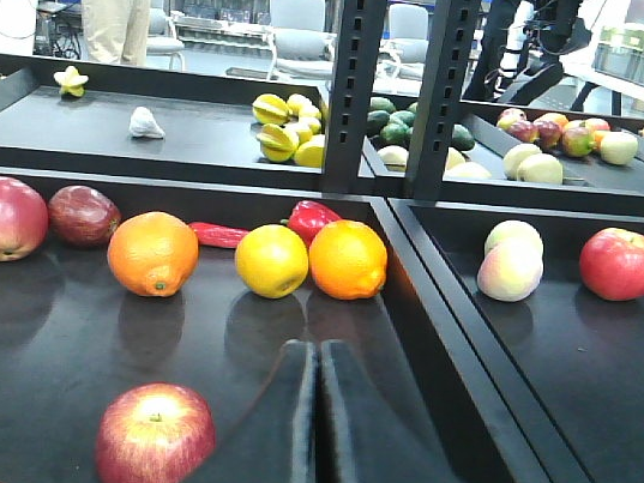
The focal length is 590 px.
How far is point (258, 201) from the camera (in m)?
0.815
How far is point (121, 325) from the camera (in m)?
0.608
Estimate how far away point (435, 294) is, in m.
0.611
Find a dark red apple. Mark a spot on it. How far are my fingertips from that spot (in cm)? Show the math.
Where the fingertips would meet: pixel (324, 385), depth: about 12.0 cm
Dark red apple: pixel (85, 217), depth: about 71.5 cm
Forward = object depth - fingertip depth = 71.5 - 12.0 = 59.5 cm
Right of the fingertips: about -28.6 cm
Down from the fingertips: about -5.4 cm
Distance = sqrt(forward^2 + right^2 + down^2) = sqrt(59.5^2 + (-28.6)^2 + (-5.4)^2) = 66.2 cm
